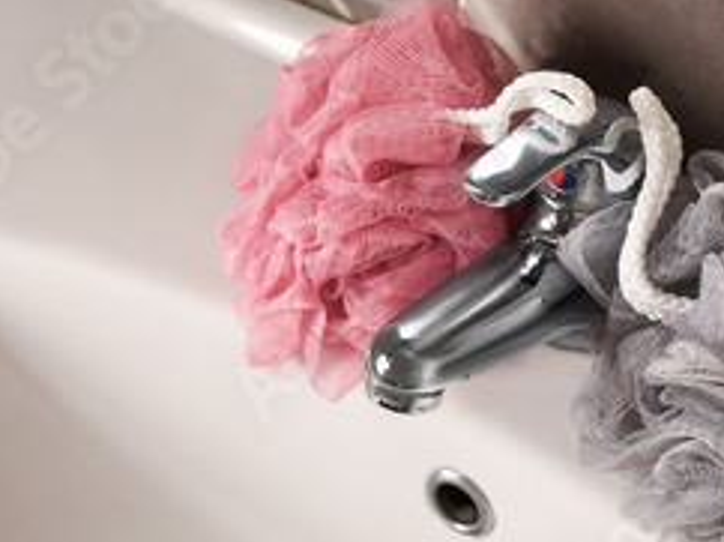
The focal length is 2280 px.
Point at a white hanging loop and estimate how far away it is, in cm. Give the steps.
Location: (650, 211)
Edge pixels: (647, 315), (653, 94)
Size in pixels = sqrt((653 - 647)^2 + (315 - 94)^2) = 221 px
Actual size ≈ 6.2 cm
Depth = focal length * actual size / size in pixels = 2280 * 6.2 / 221 = 64.0 cm
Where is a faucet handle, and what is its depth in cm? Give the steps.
Location: (554, 154)
Edge pixels: (465, 178), (638, 139)
Size in pixels = sqrt((638 - 465)^2 + (178 - 139)^2) = 177 px
Actual size ≈ 4.8 cm
Depth = focal length * actual size / size in pixels = 2280 * 4.8 / 177 = 61.8 cm
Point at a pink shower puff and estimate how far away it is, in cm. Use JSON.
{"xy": [360, 187], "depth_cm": 67.3}
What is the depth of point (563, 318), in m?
0.673
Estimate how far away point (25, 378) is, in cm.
75.3
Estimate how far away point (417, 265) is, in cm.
68.4
